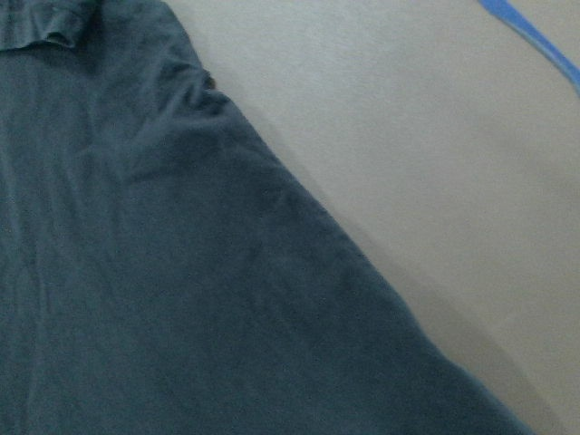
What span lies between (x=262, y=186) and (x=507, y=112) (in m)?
0.134

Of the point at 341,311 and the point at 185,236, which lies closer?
the point at 341,311

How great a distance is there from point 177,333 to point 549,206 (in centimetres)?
21.1

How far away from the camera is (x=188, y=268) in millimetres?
253

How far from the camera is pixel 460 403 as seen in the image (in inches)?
7.83

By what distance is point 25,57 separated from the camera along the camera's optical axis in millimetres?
321

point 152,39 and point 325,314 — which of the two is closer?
point 325,314

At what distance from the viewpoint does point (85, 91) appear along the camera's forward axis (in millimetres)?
298

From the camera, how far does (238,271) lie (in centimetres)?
24.4

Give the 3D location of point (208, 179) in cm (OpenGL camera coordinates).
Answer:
(-5.0, 2.2, -25.5)

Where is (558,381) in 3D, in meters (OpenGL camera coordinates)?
(0.121, -0.075, -0.189)

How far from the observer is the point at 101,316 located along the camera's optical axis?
0.269 meters

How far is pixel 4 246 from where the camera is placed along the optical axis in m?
0.303

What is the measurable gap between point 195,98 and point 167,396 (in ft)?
0.595

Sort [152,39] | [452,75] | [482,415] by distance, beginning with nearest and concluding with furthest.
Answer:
[482,415] < [452,75] < [152,39]

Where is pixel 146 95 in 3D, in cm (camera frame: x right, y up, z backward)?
(-9.6, 8.0, -27.8)

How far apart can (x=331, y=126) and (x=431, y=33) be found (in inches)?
2.85

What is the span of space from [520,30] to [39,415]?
1.198ft

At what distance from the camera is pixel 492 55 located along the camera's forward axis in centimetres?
21.5

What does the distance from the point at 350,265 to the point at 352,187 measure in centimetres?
4.2

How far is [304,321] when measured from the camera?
0.748 feet

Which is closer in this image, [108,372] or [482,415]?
[482,415]

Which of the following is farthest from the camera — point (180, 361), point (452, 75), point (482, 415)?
point (180, 361)
